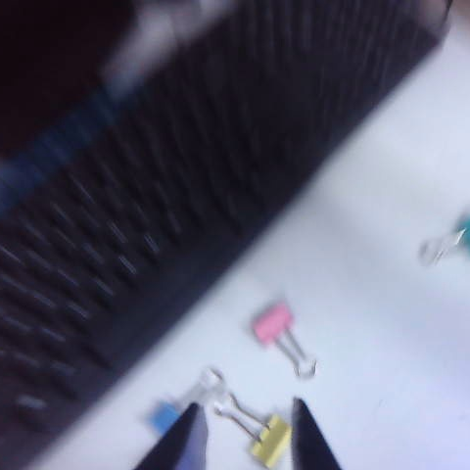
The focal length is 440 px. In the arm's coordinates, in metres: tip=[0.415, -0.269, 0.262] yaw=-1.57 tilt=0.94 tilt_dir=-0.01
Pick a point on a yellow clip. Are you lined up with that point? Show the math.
Yellow clip: pixel (275, 438)
Where the gripper would land if lowered straight down: (268, 434)
Gap right in the picture ≈ 0.004 m
Gap up in the picture ≈ -0.002 m
Picture right, in the arm's axes = (cos(yaw), sin(yaw)) = (cos(-1.57), sin(-1.57)) = (0.001, -1.000)
Picture up, in the arm's axes = (-sin(yaw), cos(yaw)) = (1.000, 0.001)
Move = gap right · picture right + gap up · picture up = 0.004 · (0.001, -1.000) + (-0.002) · (1.000, 0.001) = (-0.002, -0.004) m
New position = tip + move = (0.415, -0.269) + (-0.002, -0.004) = (0.413, -0.273) m
Distance to move = √((-0.002)² + (-0.004)²) = 0.004 m
Lined up (within 0.02 m)? 0.004 < 0.02, so yes
